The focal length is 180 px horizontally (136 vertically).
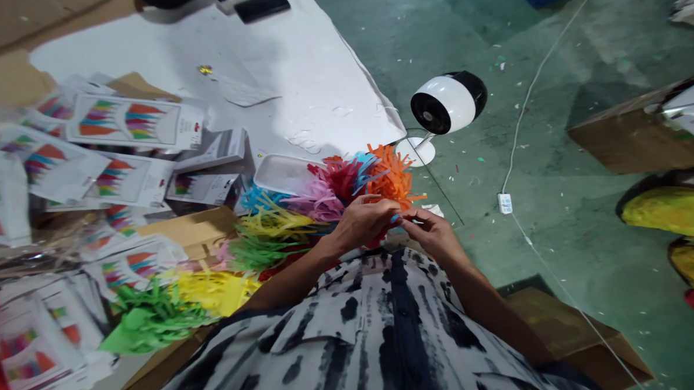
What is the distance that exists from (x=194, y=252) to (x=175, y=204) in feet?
0.612

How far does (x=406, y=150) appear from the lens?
50.11 inches

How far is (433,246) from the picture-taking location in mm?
272

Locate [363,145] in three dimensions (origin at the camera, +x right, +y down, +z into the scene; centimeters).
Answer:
(5.0, -19.3, 53.4)

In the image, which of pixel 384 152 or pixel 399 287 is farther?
pixel 384 152

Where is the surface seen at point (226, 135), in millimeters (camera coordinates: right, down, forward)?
(-332, -217, 531)

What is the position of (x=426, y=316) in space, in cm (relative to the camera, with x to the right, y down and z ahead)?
(10.9, 22.1, 25.1)

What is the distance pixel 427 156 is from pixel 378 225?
1.173 meters

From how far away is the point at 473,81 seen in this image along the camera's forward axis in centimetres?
53.9

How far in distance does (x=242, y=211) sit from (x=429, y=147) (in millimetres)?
1221

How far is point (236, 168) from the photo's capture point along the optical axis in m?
0.523

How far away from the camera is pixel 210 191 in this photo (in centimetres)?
50.9

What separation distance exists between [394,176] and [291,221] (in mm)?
309

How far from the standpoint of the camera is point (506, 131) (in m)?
1.286

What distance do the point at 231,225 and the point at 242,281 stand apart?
19.2 centimetres

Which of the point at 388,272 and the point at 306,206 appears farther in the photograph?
the point at 306,206

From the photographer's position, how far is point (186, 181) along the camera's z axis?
0.529 m

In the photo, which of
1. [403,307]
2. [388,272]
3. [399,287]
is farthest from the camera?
[388,272]

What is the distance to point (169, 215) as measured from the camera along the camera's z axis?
0.513 meters

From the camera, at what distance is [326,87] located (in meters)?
0.546

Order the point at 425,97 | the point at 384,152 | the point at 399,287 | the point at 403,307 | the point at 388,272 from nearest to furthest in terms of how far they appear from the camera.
the point at 403,307 < the point at 399,287 < the point at 388,272 < the point at 384,152 < the point at 425,97

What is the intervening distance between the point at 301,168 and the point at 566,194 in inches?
79.63
